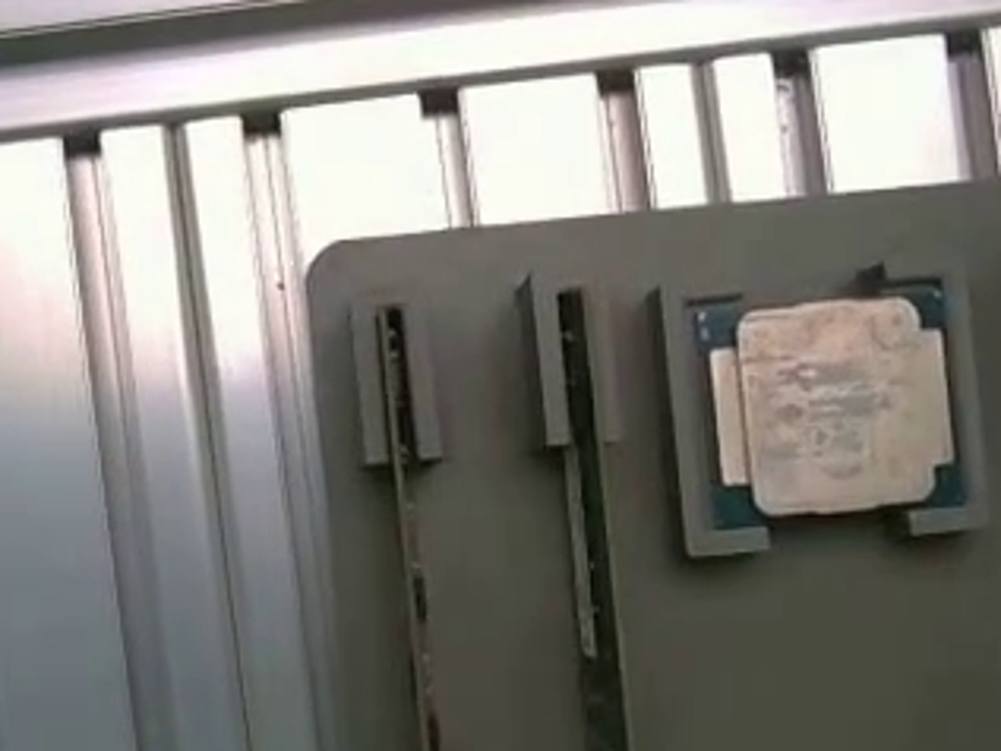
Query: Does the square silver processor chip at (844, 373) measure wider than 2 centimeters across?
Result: Yes.
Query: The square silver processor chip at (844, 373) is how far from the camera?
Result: 25.5 centimeters.
